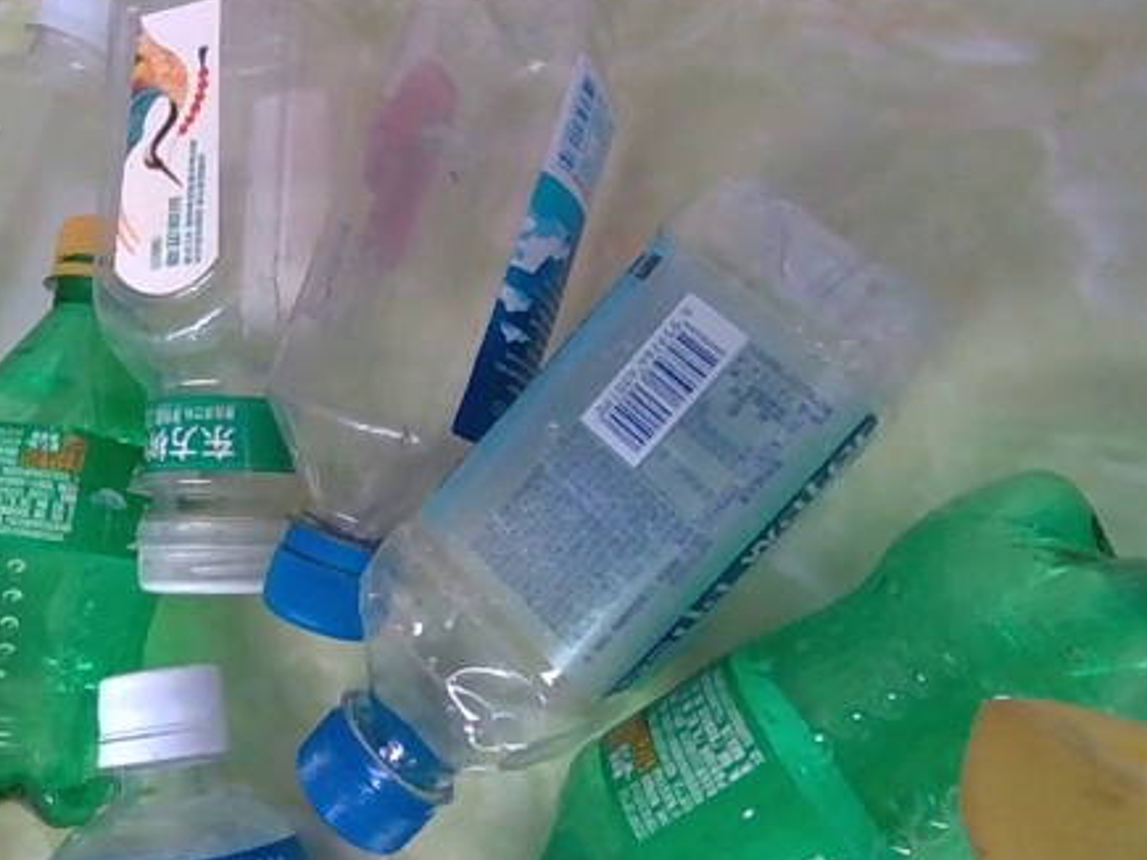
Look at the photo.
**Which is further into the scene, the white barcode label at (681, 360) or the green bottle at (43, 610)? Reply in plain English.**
Measured from the camera, the farther of the white barcode label at (681, 360) and the green bottle at (43, 610) is the green bottle.

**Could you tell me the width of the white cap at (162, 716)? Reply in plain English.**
For the white cap at (162, 716), the width is 1.1 in.

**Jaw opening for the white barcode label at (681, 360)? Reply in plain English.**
Measured across, the white barcode label at (681, 360) comes to 0.6 in.

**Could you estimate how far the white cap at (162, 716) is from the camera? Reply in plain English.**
The white cap at (162, 716) lies at roughly 9.5 in from the camera.

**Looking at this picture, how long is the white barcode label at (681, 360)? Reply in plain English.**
From one end to the other, the white barcode label at (681, 360) is roughly 1.3 in.

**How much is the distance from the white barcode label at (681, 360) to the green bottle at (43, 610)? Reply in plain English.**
Taking depth into account, the white barcode label at (681, 360) and the green bottle at (43, 610) are 6.6 in apart.

